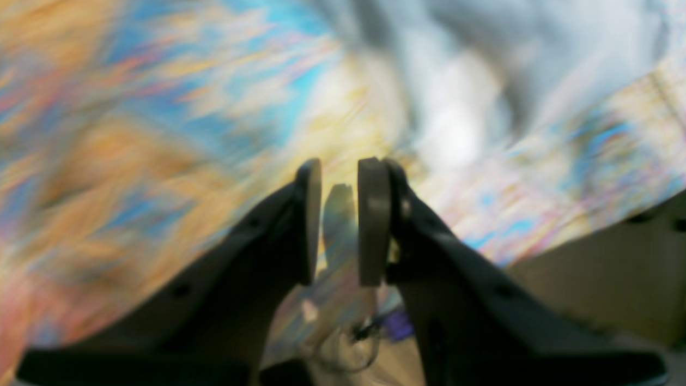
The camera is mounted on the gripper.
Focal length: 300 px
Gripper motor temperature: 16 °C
**Give the depth of the point at 351,317 relative to the camera. Reply in plain English.**
That's 16.4 centimetres.

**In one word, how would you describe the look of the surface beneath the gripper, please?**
Multicoloured

**How do the point at 159,245 and the point at 627,205 compare, which is closer to the camera? Reply in plain English.**
The point at 159,245 is closer.

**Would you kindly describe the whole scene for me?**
Two dark gripper fingers point up from the bottom of the view, over a surface patterned in orange, yellow, blue and pink. A pale grey-blue, soft-looking item lies near the top, and a brownish area with some blurry objects shows at the lower right. Most of the background is out of focus.

**What's the camera's distance to the point at pixel 486,67? Reply in plain English.**
Roughly 18.3 centimetres.

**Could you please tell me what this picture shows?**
A dark two-fingered gripper reaches over a blurry, multicoloured patterned surface with a pale grey-blue, cloth-like item on it.

**is the point at 234,267 closer than 10 centimetres to the camera
(yes/no)**
yes

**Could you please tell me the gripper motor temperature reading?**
The gripper motor temperature is 16 °C.

